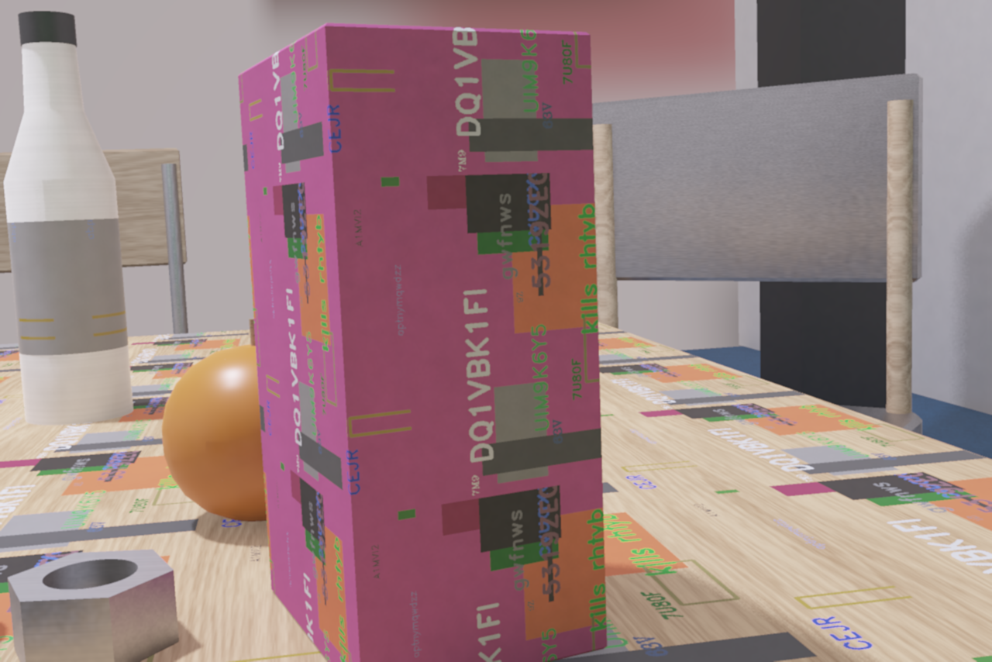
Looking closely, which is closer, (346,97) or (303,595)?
(346,97)

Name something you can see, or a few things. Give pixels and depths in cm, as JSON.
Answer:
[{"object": "box", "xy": [428, 340], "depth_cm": 25.0}]

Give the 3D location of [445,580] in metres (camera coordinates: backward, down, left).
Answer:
(-0.258, 0.059, 0.012)

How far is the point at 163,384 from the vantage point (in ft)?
2.448

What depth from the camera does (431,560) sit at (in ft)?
0.838

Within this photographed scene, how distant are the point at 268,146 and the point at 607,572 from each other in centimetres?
16.4

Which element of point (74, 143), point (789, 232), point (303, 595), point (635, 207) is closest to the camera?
point (303, 595)

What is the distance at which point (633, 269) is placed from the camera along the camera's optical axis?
1441mm

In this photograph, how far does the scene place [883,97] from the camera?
4.080 feet

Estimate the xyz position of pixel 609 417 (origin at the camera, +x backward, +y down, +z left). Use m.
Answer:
(-0.576, 0.046, -0.060)

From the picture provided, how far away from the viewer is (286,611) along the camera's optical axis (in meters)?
0.315

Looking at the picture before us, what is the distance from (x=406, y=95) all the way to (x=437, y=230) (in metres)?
0.031

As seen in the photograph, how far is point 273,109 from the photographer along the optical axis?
0.280 m

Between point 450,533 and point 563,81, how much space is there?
111 mm

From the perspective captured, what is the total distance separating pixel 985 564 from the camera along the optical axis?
1.085ft

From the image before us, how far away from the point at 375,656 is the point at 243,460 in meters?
0.142

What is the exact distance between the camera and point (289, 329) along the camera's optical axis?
0.284 metres

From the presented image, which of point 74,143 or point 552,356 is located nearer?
point 552,356
